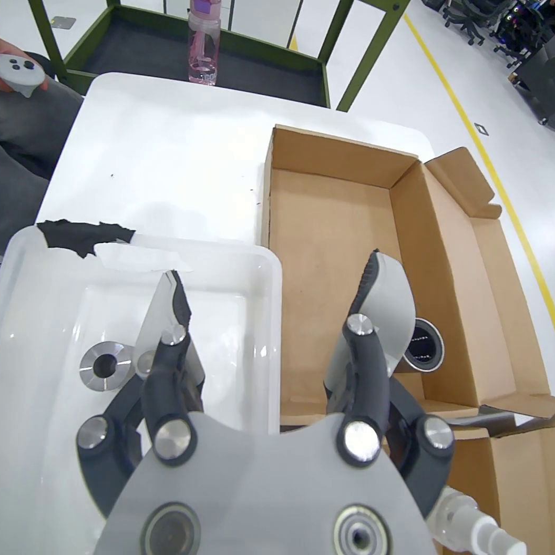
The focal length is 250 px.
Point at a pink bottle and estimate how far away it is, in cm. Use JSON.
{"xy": [202, 41], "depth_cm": 57.0}
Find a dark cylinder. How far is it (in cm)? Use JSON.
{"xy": [423, 348], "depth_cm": 24.9}
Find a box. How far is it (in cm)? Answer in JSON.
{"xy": [328, 220], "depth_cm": 35.5}
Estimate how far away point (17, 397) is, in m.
0.189
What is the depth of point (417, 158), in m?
0.350
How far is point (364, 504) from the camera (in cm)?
4.8
